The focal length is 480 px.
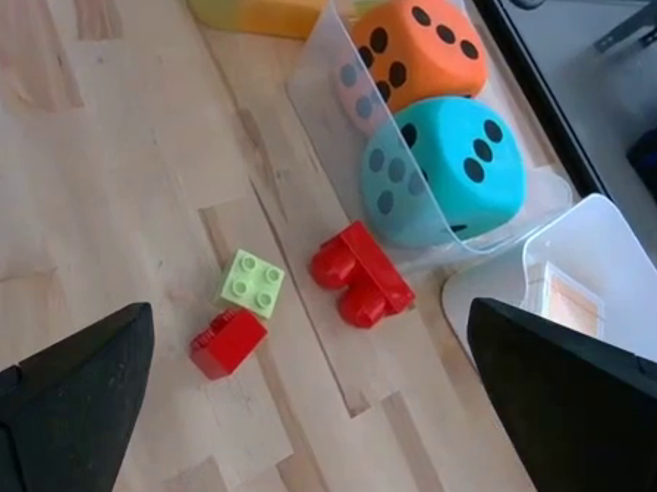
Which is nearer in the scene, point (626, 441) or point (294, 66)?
point (626, 441)

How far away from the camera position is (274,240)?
0.31 metres

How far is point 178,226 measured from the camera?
281 millimetres

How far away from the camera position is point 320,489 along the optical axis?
27.3 centimetres

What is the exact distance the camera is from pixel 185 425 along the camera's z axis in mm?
246

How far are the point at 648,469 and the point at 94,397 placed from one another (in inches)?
3.17

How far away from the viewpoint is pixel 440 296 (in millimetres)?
371

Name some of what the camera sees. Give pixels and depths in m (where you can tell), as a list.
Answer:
- teal die (445, 154): 0.297 m
- clear tray (324, 65)
- orange die (415, 49): 0.320 m
- pale green block (252, 280): 0.273 m

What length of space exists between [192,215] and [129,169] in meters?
0.05

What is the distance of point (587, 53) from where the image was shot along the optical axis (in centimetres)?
256.6

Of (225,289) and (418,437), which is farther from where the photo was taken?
(418,437)

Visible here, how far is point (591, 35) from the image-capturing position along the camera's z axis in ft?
8.74

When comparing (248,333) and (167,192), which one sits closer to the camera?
(248,333)

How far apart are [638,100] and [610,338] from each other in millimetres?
2771

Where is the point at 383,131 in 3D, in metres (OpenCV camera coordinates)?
(0.032, -0.070, 0.294)

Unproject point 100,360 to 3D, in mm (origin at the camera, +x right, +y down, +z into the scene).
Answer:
(-38, 19, 76)

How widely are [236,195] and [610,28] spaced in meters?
3.19

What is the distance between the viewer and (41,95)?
263mm
